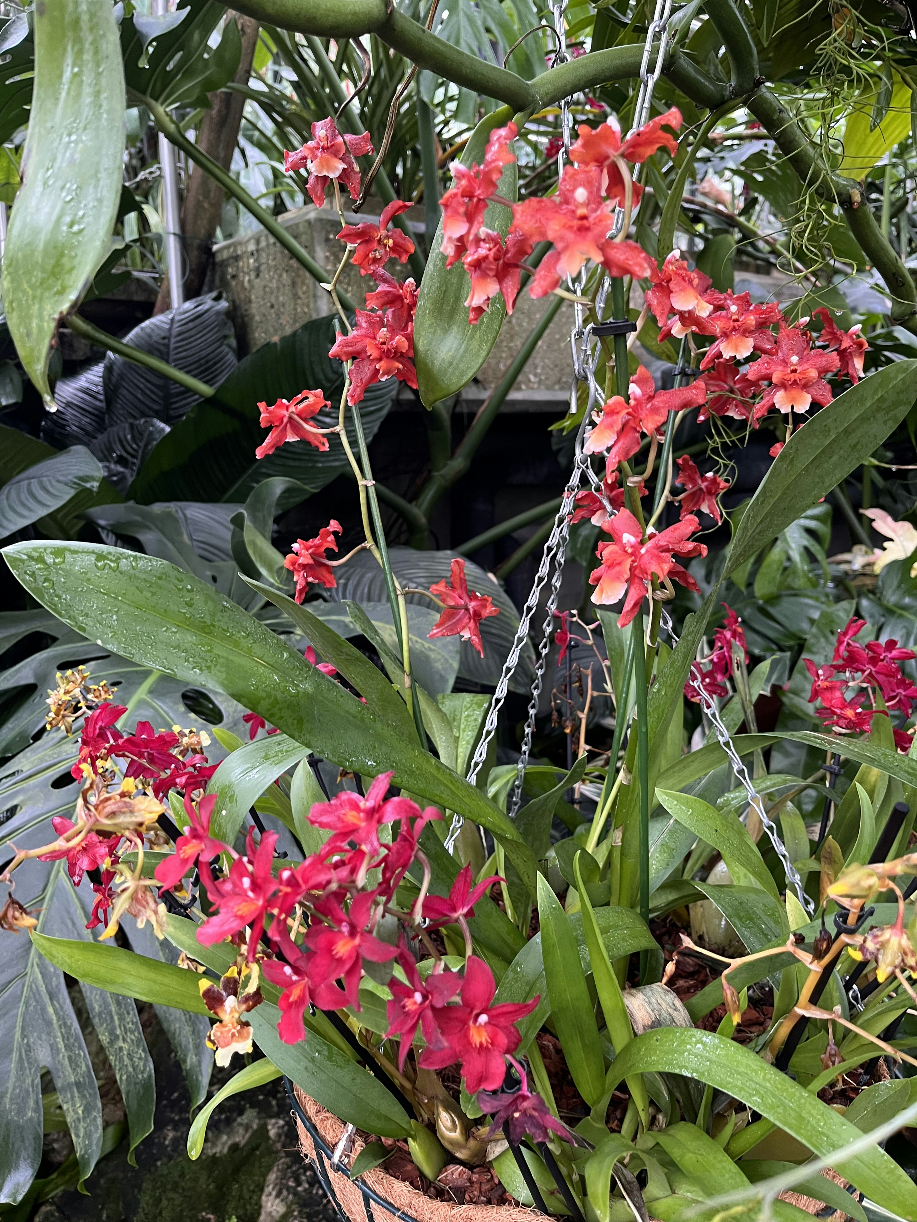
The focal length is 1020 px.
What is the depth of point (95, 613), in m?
0.597
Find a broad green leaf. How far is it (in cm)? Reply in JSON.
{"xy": [449, 295], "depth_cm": 69.8}
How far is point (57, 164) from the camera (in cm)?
49.9
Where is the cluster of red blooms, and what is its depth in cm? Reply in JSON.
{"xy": [347, 934], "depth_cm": 53.6}
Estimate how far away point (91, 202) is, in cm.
49.3
